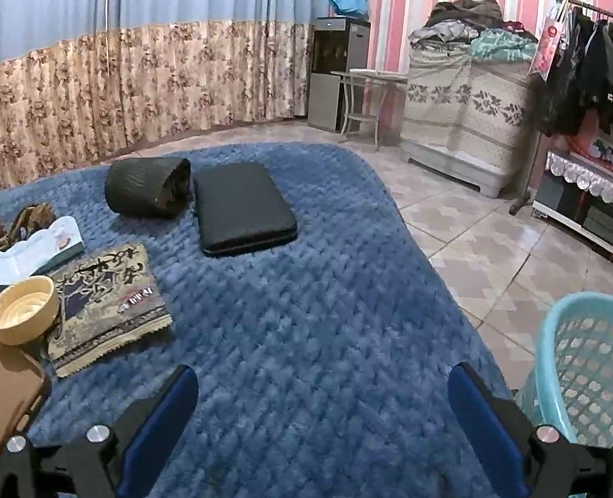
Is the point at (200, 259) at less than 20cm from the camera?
Nope
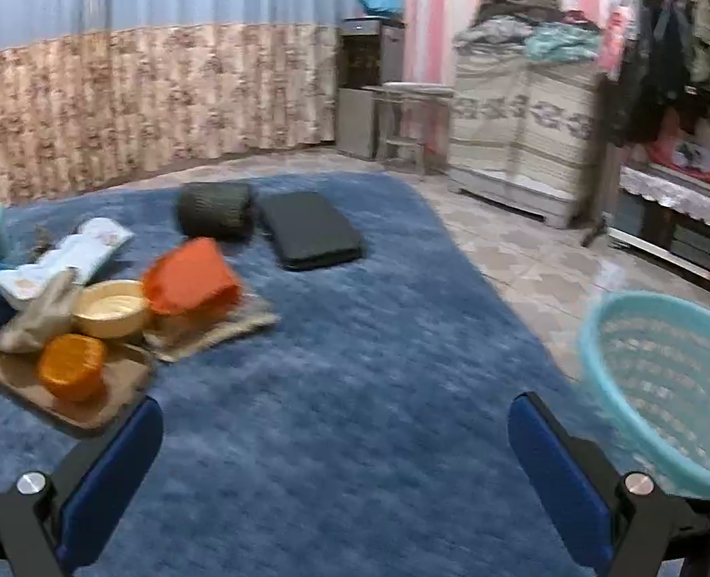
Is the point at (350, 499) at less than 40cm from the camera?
Yep
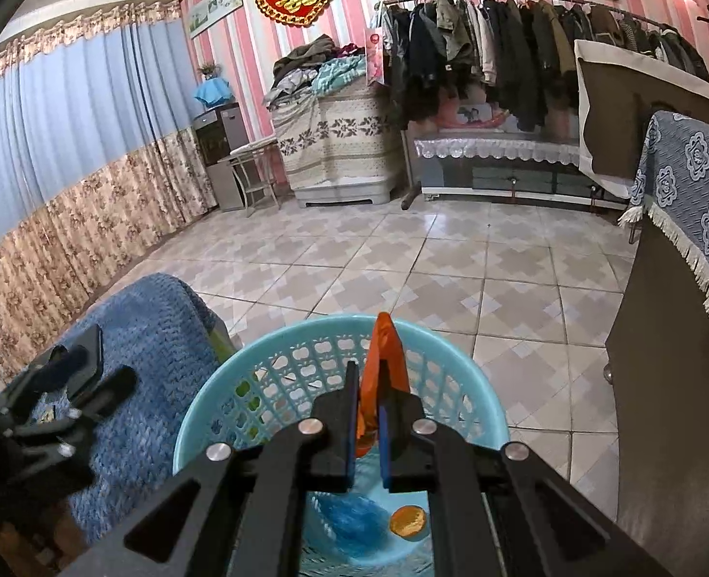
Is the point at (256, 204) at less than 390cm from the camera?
Yep
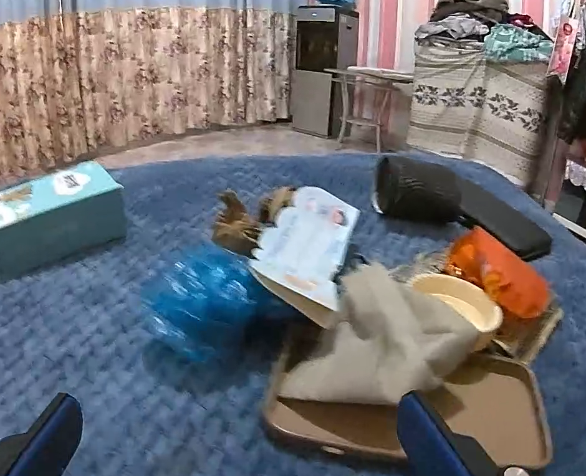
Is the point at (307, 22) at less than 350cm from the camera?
Yep
